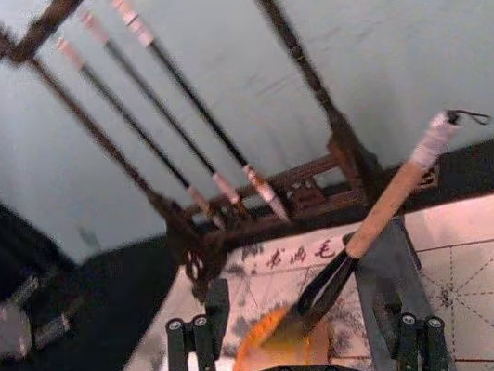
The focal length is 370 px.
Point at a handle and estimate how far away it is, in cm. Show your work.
Position in the image: (432, 146)
Endpoints: (392, 180), (410, 193)
Size in the image = sqrt((410 - 392)**2 + (193 - 180)**2) = 22 px
Physical size ~ 1.3 cm
Depth = focal length * physical size / size in the image = 370 * 1.3 / 22 = 21.9 cm
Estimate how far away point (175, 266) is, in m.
0.589
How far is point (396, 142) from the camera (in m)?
0.439
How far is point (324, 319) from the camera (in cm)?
33.2
